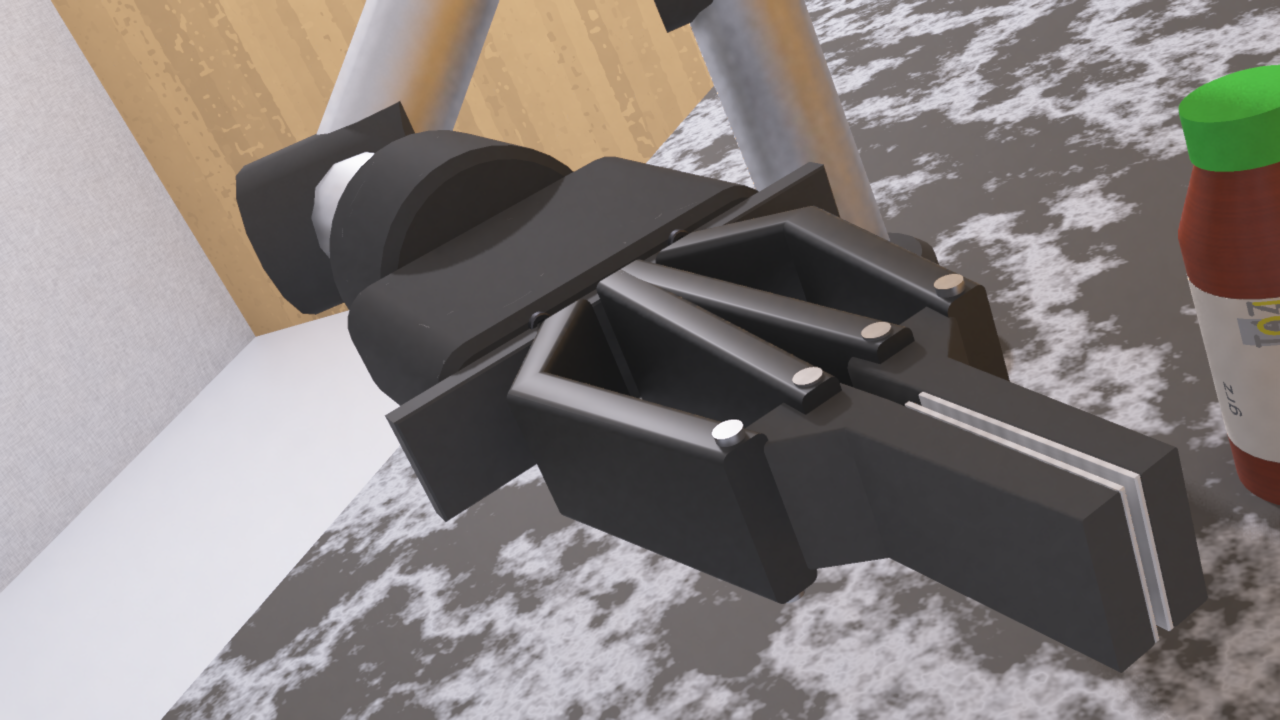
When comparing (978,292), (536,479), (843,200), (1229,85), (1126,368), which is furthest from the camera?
(536,479)

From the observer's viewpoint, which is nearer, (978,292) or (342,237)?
(978,292)

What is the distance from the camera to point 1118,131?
589mm

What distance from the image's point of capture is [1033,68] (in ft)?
2.311

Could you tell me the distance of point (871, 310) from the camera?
0.222 m

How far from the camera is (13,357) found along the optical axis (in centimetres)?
288.6

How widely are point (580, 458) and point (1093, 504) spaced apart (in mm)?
91

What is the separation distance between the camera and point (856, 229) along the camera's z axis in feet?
0.753

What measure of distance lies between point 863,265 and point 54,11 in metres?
3.443

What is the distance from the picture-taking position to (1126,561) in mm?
152

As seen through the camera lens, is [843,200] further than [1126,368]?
Yes

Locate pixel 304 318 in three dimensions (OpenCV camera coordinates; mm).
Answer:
(-916, -113, 3523)

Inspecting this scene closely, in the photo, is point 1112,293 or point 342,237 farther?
point 1112,293

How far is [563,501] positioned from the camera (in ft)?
0.756

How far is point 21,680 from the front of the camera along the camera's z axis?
7.662 feet

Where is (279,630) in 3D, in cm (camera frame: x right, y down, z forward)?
(-14.1, 10.6, 50.4)

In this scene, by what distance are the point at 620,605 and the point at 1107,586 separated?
11.30 inches

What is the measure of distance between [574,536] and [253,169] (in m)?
0.174

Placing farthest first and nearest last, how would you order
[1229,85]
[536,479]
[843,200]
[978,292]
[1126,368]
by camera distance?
1. [536,479]
2. [843,200]
3. [1126,368]
4. [1229,85]
5. [978,292]

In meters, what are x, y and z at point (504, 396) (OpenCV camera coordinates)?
(-0.026, 0.007, 0.244)

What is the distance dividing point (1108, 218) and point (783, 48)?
171 millimetres

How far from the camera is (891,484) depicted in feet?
0.581
